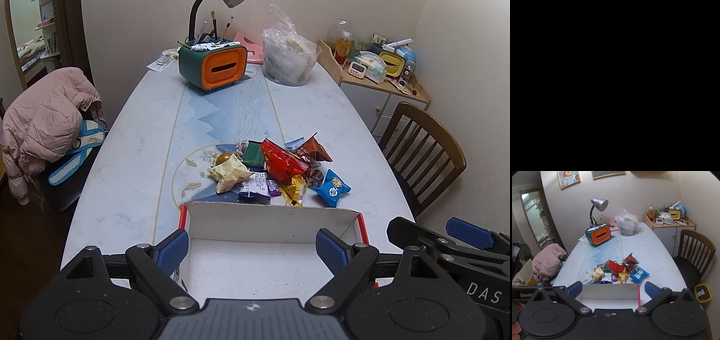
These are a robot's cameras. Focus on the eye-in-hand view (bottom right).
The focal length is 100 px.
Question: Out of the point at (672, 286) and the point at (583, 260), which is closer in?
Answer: The point at (672, 286) is closest.

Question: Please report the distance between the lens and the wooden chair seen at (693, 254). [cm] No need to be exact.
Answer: The wooden chair seen at (693, 254) sits about 80 cm away.

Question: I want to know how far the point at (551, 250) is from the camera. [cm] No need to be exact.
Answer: It's about 109 cm away.

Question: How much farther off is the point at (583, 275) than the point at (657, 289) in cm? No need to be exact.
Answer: About 48 cm further away.

